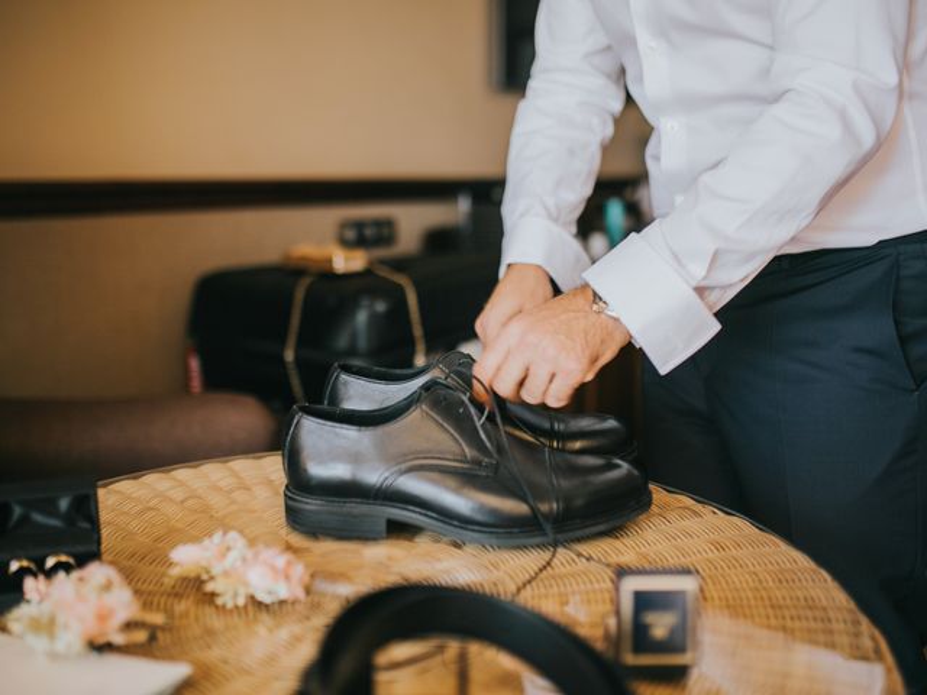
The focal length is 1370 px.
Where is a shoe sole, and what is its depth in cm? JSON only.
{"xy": [386, 513], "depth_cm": 111.7}
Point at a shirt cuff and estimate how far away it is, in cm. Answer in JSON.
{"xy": [652, 303], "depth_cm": 113.0}
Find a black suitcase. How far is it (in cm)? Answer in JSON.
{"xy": [332, 320], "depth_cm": 207.8}
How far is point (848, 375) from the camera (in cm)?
124.6
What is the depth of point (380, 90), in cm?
280.9
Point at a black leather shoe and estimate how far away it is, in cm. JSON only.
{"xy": [446, 477], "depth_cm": 109.9}
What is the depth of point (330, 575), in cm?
107.2
